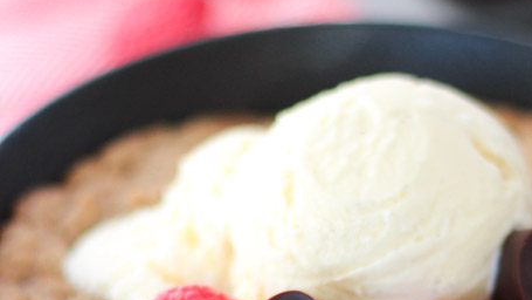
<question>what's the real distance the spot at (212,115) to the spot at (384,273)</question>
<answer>4 in.</answer>
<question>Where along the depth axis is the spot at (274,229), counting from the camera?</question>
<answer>12 in.</answer>
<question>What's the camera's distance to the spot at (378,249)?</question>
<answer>12 in.</answer>
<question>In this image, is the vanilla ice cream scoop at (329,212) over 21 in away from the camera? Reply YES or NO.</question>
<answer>NO.</answer>
